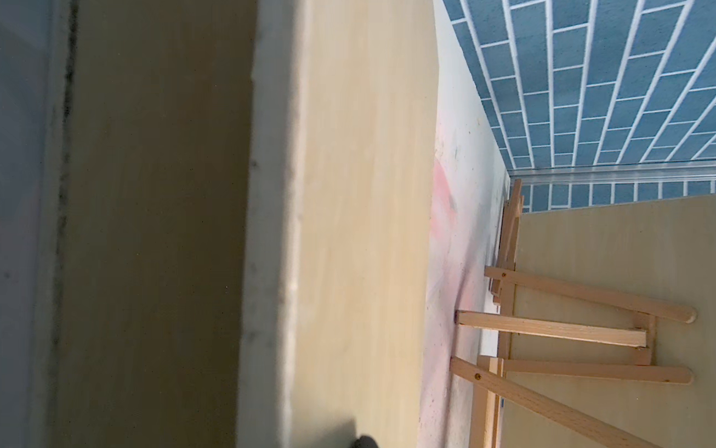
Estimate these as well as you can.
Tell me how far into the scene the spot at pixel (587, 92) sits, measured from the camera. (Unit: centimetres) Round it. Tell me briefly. Looking through the camera, the spot at pixel (587, 92) is about 65 centimetres away.
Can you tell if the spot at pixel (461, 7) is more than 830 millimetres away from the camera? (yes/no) No
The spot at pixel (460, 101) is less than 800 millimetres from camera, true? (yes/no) Yes
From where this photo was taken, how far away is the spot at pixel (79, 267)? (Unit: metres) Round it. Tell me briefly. The range from the camera to the spot at pixel (79, 267) is 0.09 metres.
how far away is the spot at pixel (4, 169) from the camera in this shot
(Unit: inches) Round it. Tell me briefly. The distance from the camera to the spot at pixel (4, 169) is 3 inches.
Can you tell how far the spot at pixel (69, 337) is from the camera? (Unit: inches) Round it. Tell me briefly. The spot at pixel (69, 337) is at a depth of 4 inches.
